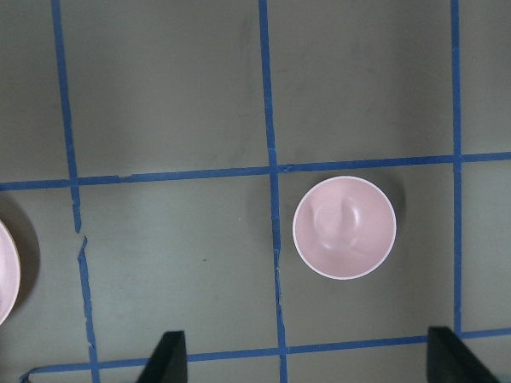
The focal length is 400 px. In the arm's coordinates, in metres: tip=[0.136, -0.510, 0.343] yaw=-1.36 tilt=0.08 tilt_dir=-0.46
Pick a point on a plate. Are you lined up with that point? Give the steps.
Plate: at (344, 228)
Where the gripper would land: (272, 231)
Offset right in the image ≈ 0.091 m
Offset up in the image ≈ 0.002 m
Image right, in the arm's axes = (cos(yaw), sin(yaw)) = (cos(-1.36), sin(-1.36)) = (0.209, -0.978)
Image up, in the arm's axes = (-sin(yaw), cos(yaw)) = (0.978, 0.209)
Move = offset right × image right + offset up × image up = 0.091 × (0.209, -0.978) + 0.002 × (0.978, 0.209) = (0.021, -0.089) m
Target = tip + move = (0.136, -0.510) + (0.021, -0.089) = (0.157, -0.599) m
Distance to move = √(0.021² + (-0.089)²) = 0.091 m
Lined up (within 0.02 m)? 0.091 ≥ 0.02, so no
